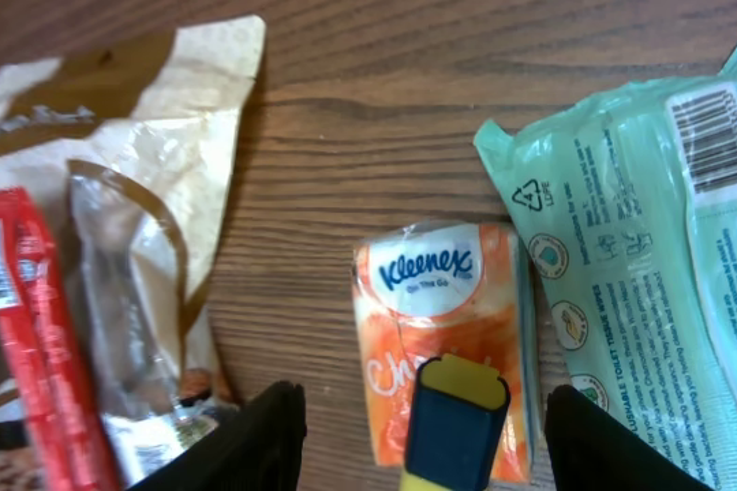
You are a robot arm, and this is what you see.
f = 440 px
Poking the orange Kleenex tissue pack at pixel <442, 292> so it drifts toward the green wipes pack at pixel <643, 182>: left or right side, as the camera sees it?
left

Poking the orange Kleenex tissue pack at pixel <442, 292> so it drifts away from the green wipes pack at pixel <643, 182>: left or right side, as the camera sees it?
right

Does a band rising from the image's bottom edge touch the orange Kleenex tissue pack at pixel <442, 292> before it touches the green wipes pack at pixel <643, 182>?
yes

